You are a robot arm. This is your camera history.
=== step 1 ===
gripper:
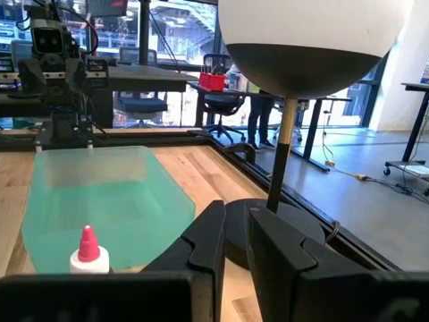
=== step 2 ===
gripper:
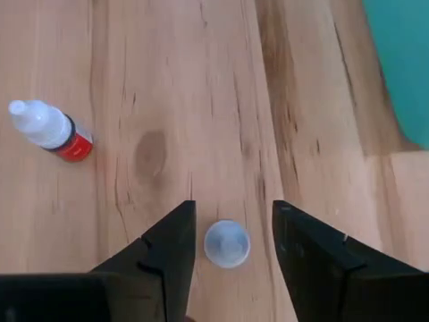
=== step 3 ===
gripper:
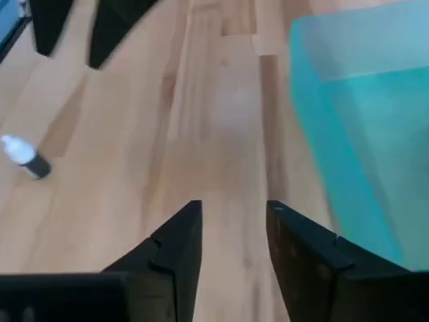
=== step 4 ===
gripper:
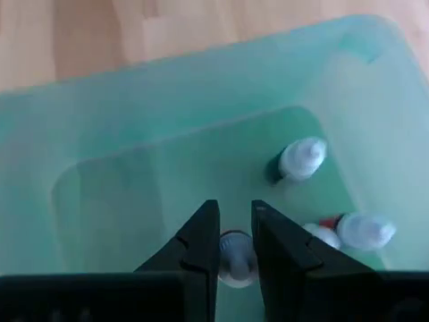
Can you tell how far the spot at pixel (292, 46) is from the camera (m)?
0.202

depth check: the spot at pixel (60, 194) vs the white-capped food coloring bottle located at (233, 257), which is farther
spot at pixel (60, 194)

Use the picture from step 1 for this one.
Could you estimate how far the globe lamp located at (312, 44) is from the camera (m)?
0.261

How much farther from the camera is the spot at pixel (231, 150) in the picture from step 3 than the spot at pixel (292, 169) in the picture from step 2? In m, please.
0.103

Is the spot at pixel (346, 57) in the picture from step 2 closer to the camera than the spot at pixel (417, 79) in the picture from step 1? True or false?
True.

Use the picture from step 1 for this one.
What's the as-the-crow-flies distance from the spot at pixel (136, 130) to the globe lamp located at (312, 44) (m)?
0.661

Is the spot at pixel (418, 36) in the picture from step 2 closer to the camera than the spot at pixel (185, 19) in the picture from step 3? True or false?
True.

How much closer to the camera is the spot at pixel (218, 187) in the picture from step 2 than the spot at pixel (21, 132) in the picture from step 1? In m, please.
0.559

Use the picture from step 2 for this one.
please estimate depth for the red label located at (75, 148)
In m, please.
0.137

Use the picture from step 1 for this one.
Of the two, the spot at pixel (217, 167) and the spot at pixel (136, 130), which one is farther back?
spot at pixel (136, 130)

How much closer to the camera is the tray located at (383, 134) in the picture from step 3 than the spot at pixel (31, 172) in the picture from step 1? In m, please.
0.295

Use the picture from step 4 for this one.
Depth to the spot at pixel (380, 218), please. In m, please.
0.131

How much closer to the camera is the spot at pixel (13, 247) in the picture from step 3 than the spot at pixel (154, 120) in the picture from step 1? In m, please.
3.168

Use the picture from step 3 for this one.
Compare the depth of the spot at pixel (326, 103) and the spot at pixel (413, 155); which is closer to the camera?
spot at pixel (413, 155)

